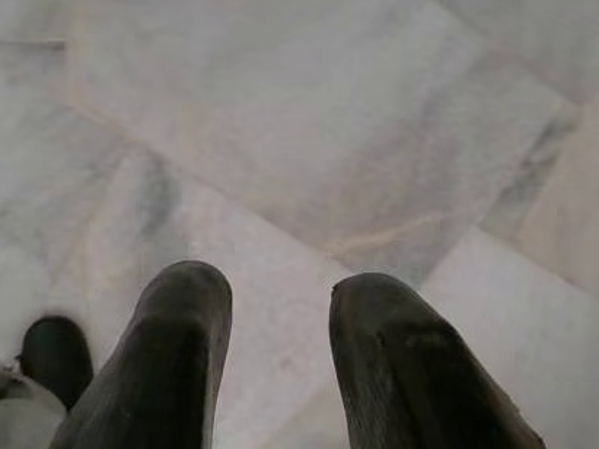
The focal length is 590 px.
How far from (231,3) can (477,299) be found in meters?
0.45

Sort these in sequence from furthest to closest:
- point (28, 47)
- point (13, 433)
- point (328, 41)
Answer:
point (328, 41), point (28, 47), point (13, 433)

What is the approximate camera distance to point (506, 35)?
758mm

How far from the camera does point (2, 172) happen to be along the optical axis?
23.05 inches

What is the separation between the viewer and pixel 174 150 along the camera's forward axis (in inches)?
25.02

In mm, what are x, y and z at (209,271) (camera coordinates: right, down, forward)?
(-15, 8, 94)

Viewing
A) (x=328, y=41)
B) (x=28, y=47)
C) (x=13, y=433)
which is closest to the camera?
(x=13, y=433)

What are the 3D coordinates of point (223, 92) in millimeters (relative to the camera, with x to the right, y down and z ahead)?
(-85, -144, 651)

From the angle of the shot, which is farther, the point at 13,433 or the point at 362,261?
the point at 362,261

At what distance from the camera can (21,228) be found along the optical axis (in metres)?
0.59

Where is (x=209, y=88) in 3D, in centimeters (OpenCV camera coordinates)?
(-10.0, -14.8, 64.6)

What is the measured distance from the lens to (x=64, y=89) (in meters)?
0.60

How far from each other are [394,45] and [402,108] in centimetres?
7.2

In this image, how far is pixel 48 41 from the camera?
0.60m

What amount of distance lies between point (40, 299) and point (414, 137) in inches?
18.09

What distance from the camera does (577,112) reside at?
0.79 meters

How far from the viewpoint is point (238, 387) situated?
2.139 ft

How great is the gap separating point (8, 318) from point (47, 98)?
0.771 ft

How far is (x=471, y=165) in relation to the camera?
734 millimetres

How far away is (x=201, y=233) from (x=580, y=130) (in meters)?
0.49

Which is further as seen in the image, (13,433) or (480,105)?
(480,105)

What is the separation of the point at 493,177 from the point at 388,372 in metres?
0.71
